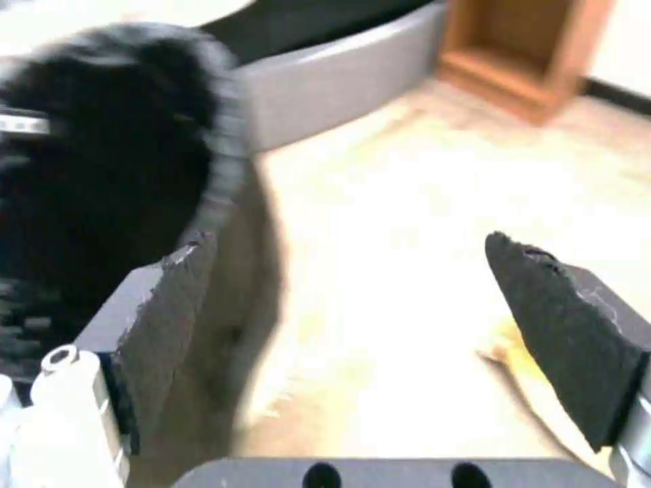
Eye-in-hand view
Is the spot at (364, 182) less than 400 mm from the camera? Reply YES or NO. NO
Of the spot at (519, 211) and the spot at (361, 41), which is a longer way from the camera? the spot at (361, 41)
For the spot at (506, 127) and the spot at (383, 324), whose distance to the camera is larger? the spot at (506, 127)
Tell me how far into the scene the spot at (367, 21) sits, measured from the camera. 986 mm
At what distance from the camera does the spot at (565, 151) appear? 959 mm
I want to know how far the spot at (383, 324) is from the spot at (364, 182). 345 mm
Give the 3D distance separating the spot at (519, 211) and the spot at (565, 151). 318 mm
